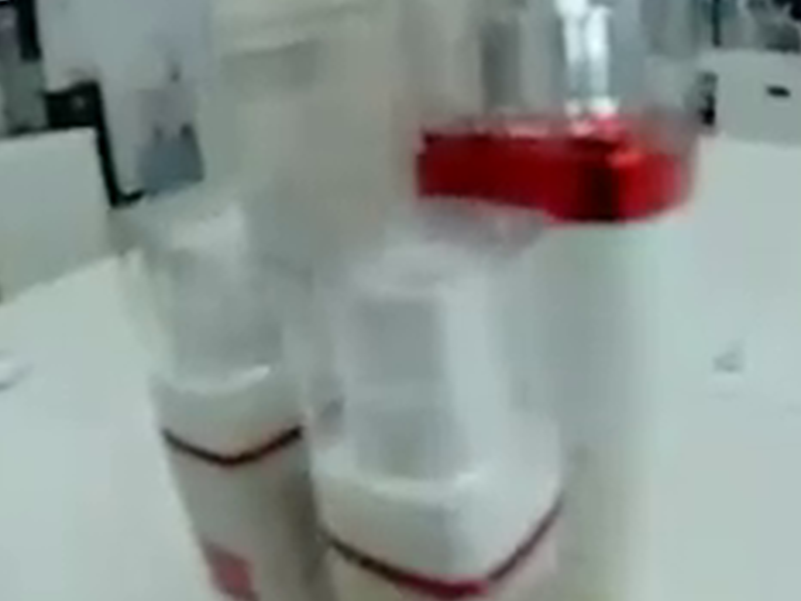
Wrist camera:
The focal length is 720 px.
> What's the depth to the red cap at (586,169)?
About 8.2 centimetres.
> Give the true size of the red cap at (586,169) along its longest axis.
About 3.6 centimetres.
